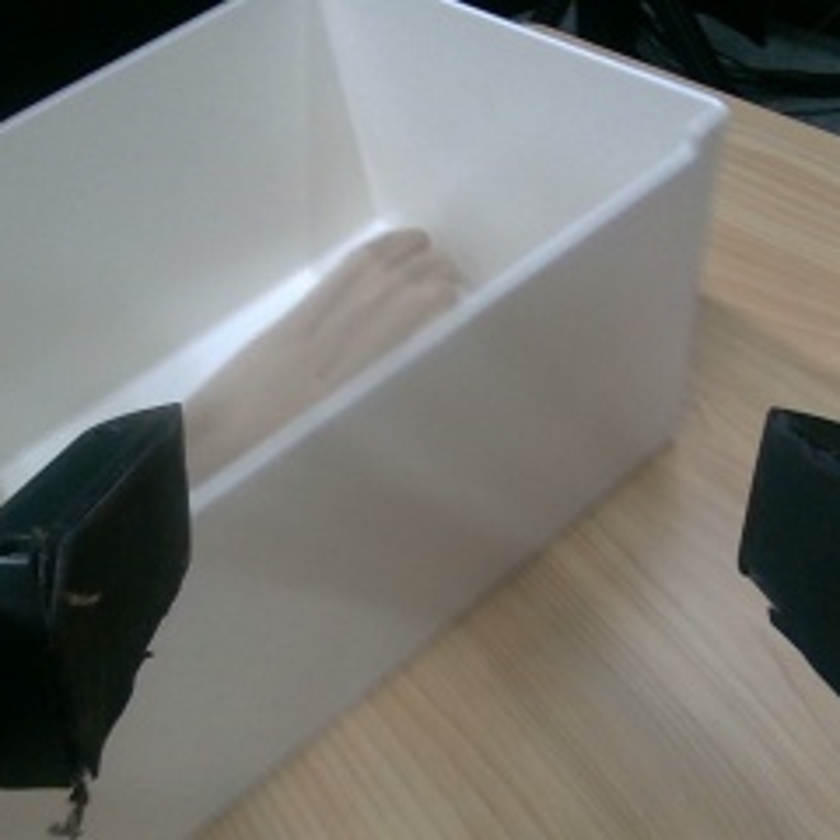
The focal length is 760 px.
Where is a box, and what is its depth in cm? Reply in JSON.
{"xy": [491, 404], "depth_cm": 20.8}
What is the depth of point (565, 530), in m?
0.296
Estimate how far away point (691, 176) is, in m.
0.202
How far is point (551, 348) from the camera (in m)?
0.210
